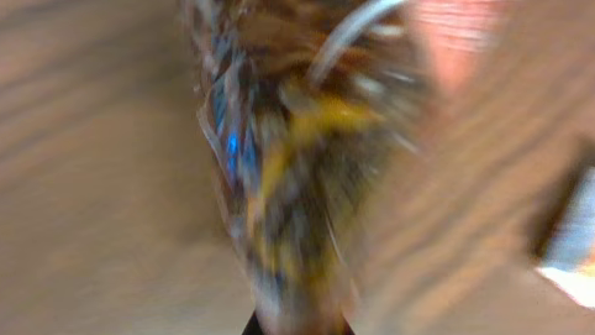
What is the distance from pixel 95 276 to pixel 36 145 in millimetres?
70

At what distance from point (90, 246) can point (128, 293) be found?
3.0 cm

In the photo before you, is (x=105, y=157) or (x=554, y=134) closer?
(x=105, y=157)

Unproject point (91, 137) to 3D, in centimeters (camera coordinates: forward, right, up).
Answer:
(19.6, -10.2, 1.5)

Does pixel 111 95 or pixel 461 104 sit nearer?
pixel 111 95

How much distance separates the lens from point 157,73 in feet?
0.670

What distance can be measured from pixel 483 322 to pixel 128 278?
8.07 inches

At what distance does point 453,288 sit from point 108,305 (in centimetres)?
19.2

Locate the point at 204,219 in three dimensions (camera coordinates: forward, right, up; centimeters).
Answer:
(20.6, -4.9, -2.7)

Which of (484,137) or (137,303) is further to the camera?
(484,137)

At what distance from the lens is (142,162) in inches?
7.91

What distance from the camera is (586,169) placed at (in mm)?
259

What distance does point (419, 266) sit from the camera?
0.232 meters

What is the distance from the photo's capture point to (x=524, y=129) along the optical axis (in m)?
0.250

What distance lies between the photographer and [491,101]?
24.6cm

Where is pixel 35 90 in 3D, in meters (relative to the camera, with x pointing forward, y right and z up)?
(0.192, -0.128, 0.037)

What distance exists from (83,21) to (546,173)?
0.913 feet

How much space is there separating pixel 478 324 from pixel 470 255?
42 mm

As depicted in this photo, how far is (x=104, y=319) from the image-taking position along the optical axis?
19.4 cm

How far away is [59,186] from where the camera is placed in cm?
19.2

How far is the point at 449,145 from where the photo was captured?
0.239 meters
